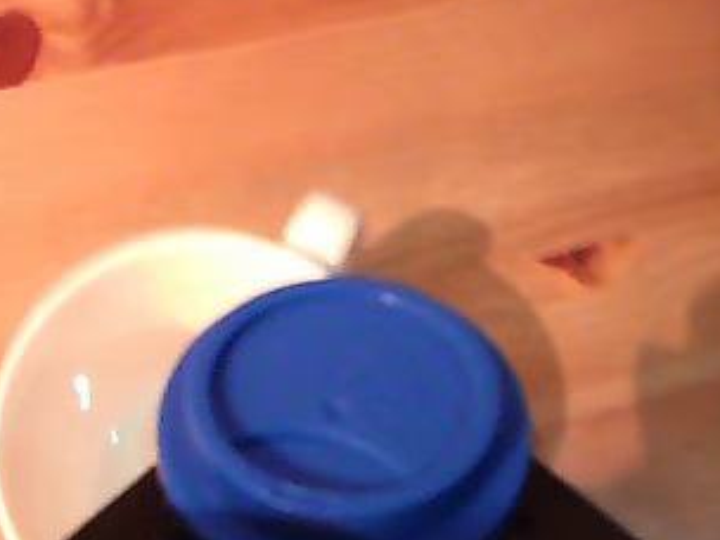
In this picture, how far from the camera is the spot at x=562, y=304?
about 0.32 m
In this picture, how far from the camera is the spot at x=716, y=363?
about 0.32 m
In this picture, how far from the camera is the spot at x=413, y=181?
about 0.33 m
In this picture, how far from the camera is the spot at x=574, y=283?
about 0.32 m
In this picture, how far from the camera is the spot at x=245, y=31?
about 0.34 m
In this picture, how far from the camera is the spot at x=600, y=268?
about 0.32 m
